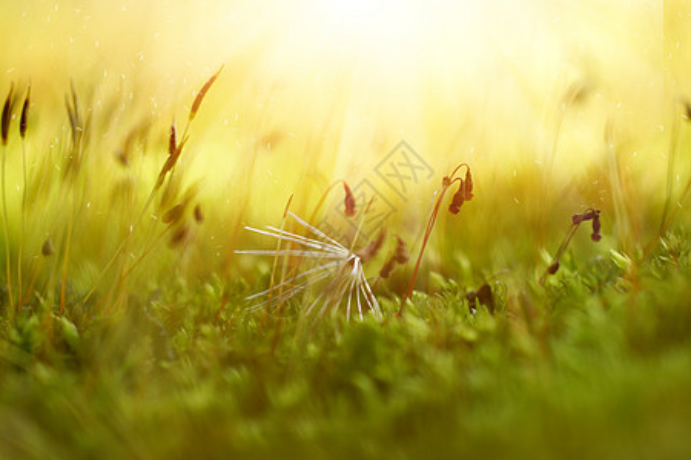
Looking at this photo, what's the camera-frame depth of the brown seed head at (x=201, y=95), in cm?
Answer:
9.5
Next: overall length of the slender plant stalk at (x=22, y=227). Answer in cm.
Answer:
1.8
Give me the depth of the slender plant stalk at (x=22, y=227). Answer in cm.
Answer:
10.9
